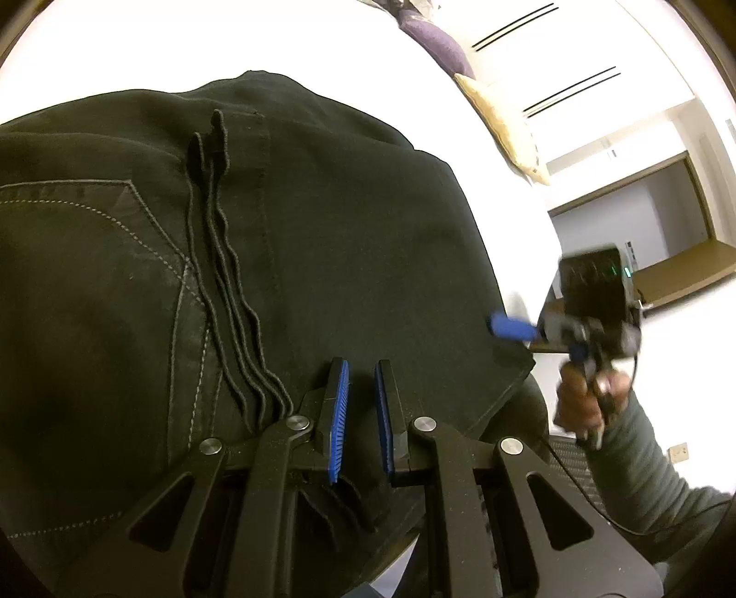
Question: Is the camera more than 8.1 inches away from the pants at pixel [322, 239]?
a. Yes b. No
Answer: b

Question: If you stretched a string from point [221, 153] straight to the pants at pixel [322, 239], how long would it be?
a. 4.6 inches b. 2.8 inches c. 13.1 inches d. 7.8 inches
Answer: b

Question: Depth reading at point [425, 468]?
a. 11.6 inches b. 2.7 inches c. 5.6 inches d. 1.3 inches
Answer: b

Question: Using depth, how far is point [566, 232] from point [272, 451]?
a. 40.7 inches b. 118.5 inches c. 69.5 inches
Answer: b

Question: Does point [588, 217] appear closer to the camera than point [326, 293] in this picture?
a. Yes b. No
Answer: b

